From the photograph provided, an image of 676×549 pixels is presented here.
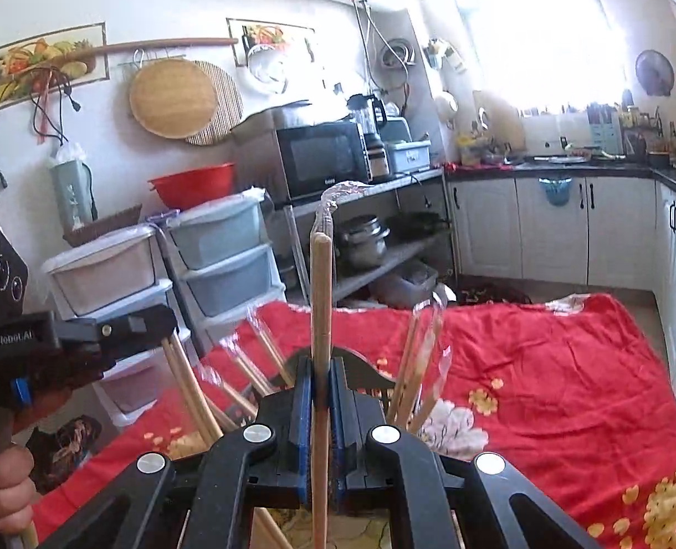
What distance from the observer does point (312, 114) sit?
3.908ft

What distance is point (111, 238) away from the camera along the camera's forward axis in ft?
2.461

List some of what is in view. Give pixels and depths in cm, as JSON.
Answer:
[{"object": "microwave", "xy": [323, 158], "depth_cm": 121.2}, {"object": "red flowered tablecloth", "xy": [544, 363], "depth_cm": 40.4}, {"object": "basket", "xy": [367, 368], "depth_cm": 29.5}]

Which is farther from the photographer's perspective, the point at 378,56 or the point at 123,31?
the point at 378,56

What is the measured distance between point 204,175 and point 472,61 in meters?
2.114

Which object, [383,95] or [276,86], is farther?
[383,95]

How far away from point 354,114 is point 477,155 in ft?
3.789

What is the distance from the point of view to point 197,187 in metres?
0.957

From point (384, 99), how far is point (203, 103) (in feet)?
4.240

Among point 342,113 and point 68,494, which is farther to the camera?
point 342,113

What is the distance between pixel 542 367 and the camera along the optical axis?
0.398 meters

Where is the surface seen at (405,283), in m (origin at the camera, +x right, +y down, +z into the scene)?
(0.327, 0.042, 1.632)

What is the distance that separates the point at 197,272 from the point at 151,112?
26.65 inches

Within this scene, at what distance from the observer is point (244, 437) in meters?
0.075

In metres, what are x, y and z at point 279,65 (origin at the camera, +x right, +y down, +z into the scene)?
(-0.263, -0.993, 1.378)

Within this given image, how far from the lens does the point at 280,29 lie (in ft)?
4.777

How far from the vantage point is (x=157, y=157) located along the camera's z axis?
110.9 cm

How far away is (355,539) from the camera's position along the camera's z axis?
0.786ft
